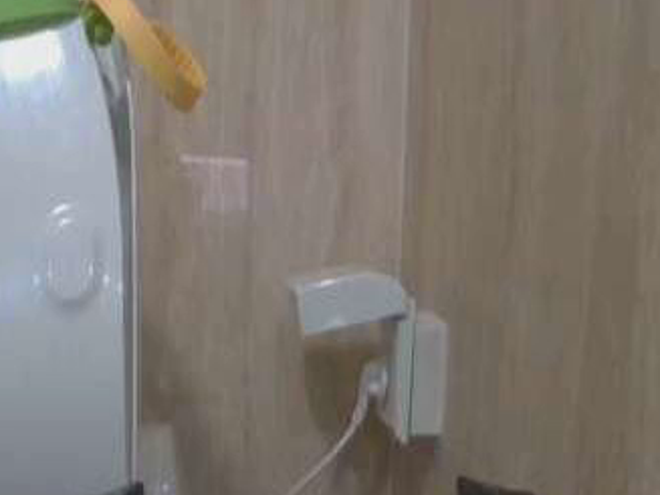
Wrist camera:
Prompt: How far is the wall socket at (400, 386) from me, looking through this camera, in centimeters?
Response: I'd estimate 68.3cm.

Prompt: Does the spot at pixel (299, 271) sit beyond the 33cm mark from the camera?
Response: yes

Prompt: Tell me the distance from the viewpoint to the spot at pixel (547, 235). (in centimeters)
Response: The depth is 56.3cm.

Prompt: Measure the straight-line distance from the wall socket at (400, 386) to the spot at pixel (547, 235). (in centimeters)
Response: Just about 19.8cm.

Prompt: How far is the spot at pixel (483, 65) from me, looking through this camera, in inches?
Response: Close to 27.8in.

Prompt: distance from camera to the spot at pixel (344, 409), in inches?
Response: Around 30.2in.

